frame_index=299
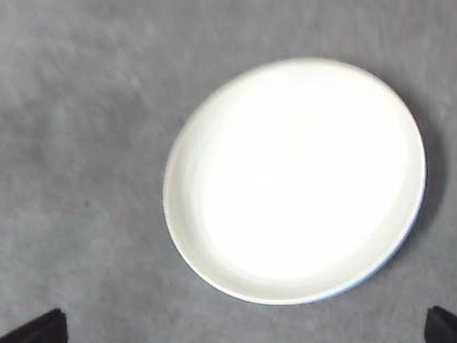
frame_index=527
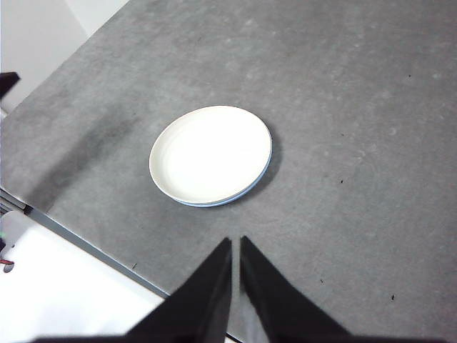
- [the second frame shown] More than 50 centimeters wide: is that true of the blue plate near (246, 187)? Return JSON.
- {"estimate": false}
